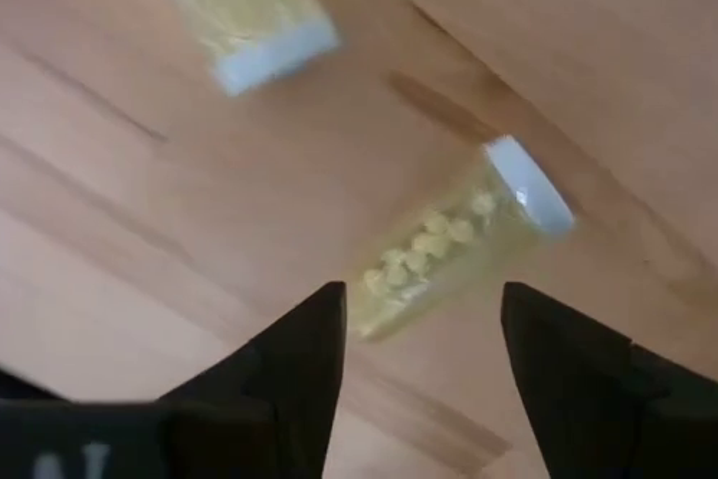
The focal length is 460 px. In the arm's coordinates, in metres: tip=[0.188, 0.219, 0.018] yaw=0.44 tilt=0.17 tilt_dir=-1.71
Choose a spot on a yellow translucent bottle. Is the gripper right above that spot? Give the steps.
Yellow translucent bottle: at (455, 242)
Going straight down, the gripper lands at: (434, 249)
Error right in the picture: about 0.005 m
Error up in the picture: about 0.003 m
Picture right, in the arm's axes = (cos(yaw), sin(yaw)) = (cos(0.44), sin(0.44)) = (0.905, 0.426)
Picture up, in the arm's axes = (-sin(yaw), cos(yaw)) = (-0.426, 0.905)
Move = error right * picture right + error up * picture up = 0.005 * (0.905, 0.426) + 0.003 * (-0.426, 0.905) = (0.003, 0.005) m
New position = tip + move = (0.188, 0.219) + (0.003, 0.005) = (0.191, 0.224) m
Length of the move = sqrt(0.003^2 + 0.005^2) = 0.006 m
Lined up (within 0.02 m)? 0.006 < 0.02, so yes
